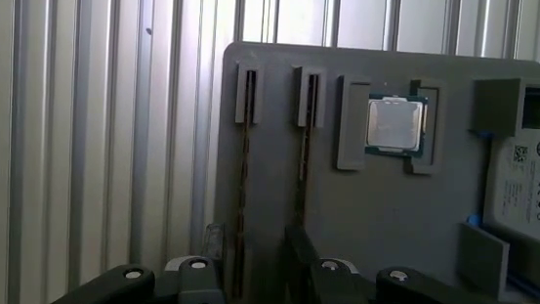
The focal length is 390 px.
### is the square silver processor chip narrow enough for a gripper opening of 7 centimeters? Write 1 for yes and 0 for no.
1

### Down or up in the picture: which way must the square silver processor chip go to end up at the grey plastic holder plate @ (389, 211)?
down

### If we moved the square silver processor chip instead of the camera, which way sideways would it need to go to be horizontally centred in the photo?
left

